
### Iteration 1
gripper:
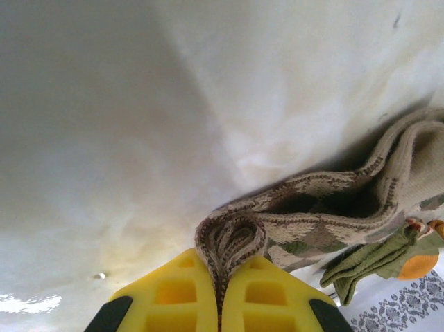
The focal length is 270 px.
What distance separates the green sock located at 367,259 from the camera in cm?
21.4 centimeters
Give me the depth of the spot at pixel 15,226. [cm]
5.7 centimeters
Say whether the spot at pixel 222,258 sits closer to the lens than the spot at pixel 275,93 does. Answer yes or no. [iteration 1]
No

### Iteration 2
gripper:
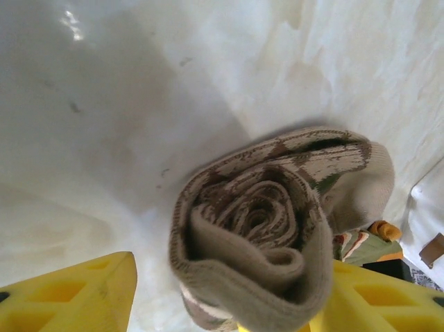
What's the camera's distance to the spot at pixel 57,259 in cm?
8.8 centimeters
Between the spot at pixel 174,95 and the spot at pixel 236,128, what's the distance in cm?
3.0 centimeters
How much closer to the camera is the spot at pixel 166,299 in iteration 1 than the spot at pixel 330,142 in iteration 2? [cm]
5.0 centimeters
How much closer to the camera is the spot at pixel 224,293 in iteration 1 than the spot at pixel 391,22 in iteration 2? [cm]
5.3 centimeters

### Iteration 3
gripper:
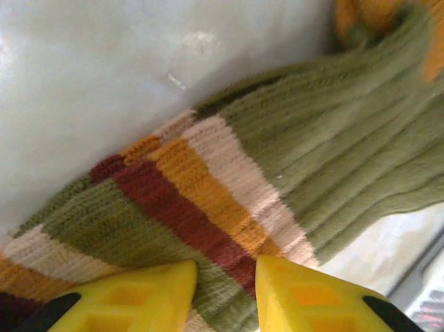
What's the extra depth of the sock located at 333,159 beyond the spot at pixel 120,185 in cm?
2.1 centimeters
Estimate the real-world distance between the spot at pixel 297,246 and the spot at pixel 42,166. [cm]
7.9 centimeters
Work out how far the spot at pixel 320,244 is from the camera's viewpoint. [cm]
9.9 centimeters
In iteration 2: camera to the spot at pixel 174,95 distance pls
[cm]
7.9 centimeters

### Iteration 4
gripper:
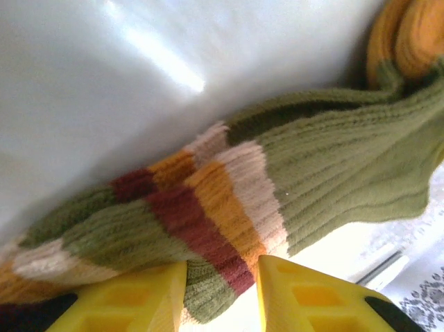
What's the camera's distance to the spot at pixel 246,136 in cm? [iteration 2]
10.7 centimeters
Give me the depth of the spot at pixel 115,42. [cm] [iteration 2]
6.3 centimeters
